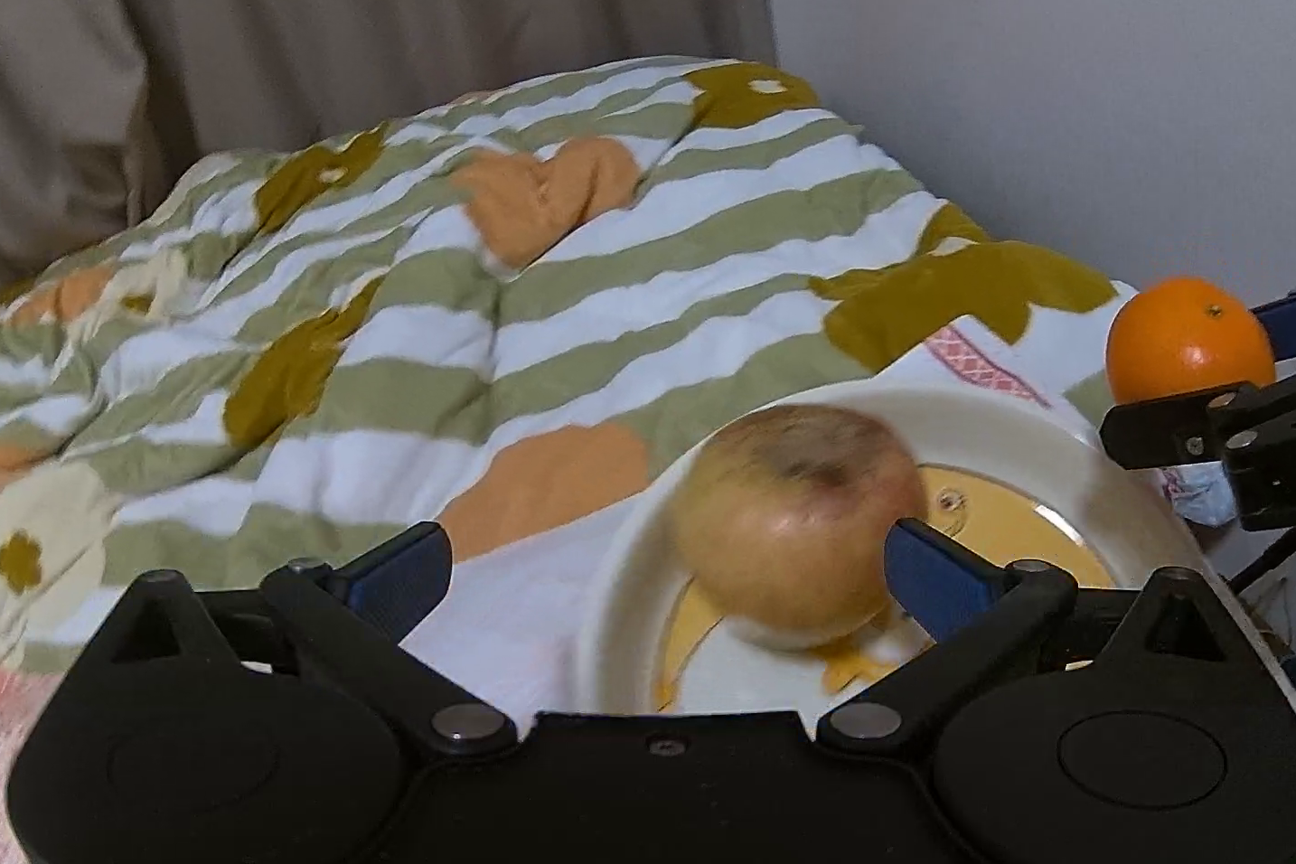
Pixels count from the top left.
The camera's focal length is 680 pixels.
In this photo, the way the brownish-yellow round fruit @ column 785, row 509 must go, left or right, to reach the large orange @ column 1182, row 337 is right.
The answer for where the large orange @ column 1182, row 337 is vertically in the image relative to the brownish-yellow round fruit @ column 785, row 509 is up.
